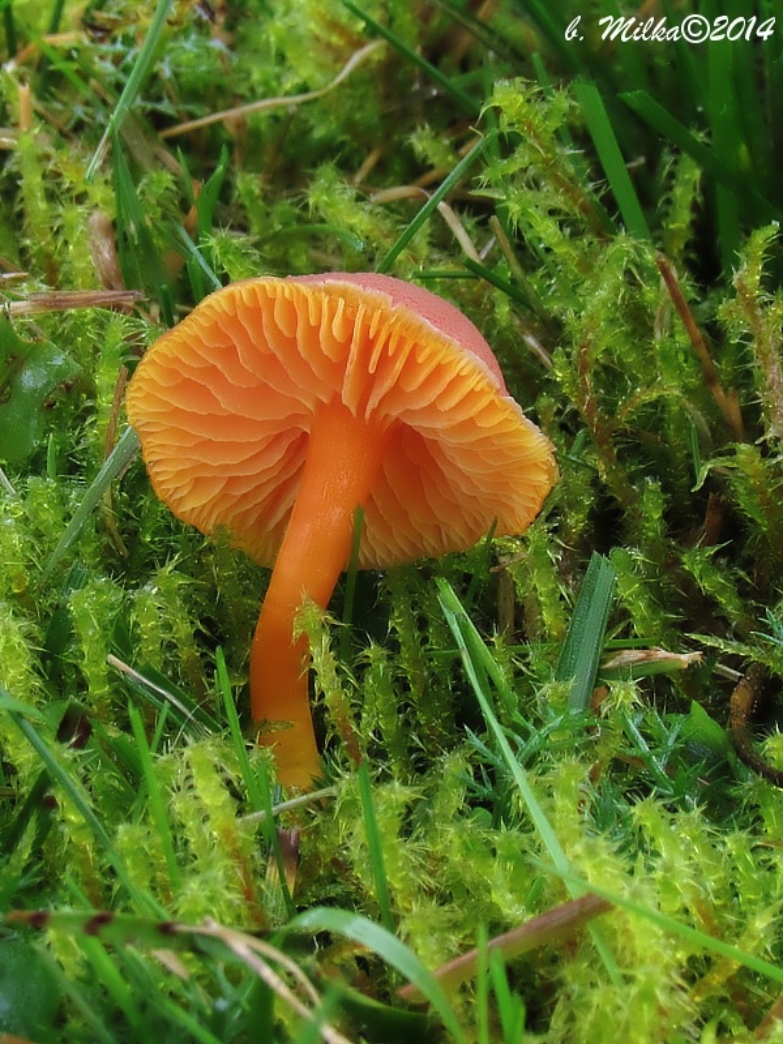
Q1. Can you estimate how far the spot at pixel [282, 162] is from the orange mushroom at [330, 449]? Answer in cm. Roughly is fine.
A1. 5 centimetres

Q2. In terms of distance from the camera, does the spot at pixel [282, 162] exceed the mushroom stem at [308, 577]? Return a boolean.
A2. true

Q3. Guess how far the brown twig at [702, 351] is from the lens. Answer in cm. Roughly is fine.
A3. 11 centimetres

